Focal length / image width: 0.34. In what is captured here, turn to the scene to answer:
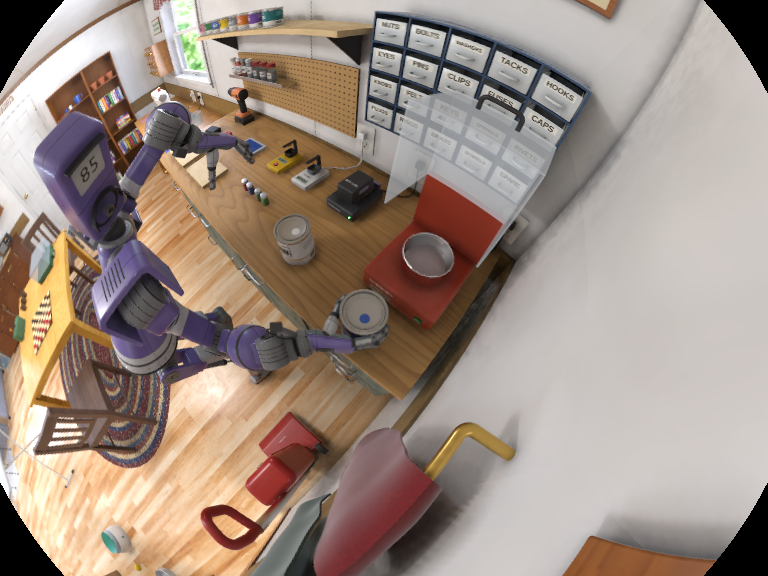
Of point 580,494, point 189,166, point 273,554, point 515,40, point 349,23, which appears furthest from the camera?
point 189,166

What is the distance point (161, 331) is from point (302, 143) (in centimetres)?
99.4

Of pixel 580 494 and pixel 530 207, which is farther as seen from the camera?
pixel 530 207

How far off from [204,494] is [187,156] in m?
2.00

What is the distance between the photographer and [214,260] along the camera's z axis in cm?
170.9

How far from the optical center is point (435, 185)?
0.63 metres

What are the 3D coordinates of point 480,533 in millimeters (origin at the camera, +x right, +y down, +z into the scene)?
(76, 192, 128)

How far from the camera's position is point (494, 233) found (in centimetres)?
61.1

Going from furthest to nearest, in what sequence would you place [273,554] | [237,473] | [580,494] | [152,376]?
[152,376] > [237,473] > [273,554] > [580,494]

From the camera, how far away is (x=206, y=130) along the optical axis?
103.6 cm

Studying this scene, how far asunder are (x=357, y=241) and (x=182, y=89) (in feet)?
9.17

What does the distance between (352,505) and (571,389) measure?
22.7cm

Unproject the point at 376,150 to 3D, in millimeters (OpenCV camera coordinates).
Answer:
(-29, -532, 907)

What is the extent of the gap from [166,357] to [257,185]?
719mm

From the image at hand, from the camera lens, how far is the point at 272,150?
1.00 m

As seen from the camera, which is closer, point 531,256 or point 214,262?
point 531,256

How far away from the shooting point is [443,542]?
0.485ft

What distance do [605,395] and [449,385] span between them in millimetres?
472

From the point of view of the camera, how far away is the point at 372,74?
0.53 metres

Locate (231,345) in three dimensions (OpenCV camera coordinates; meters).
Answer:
(-0.361, 0.136, 0.531)

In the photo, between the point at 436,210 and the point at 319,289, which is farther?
the point at 319,289

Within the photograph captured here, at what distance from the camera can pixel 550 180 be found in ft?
1.84

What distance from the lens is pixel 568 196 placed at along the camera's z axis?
1.816 ft
